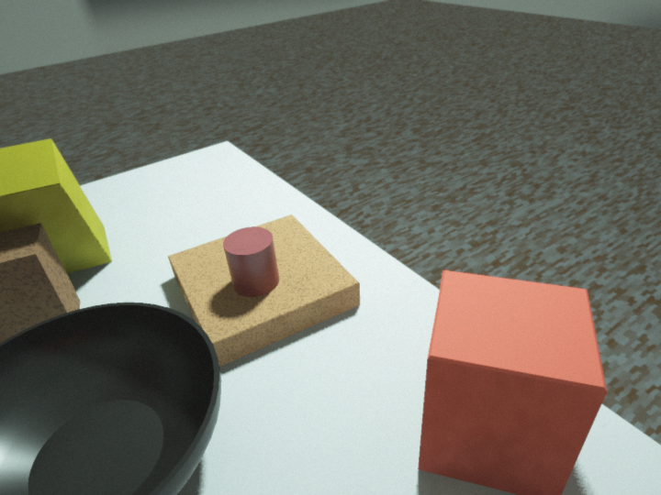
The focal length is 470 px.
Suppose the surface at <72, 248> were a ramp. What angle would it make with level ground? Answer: 60°
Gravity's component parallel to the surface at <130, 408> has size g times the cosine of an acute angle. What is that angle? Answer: 90°
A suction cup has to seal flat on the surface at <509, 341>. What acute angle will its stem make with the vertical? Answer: 0°
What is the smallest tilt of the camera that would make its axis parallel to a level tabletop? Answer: 36°
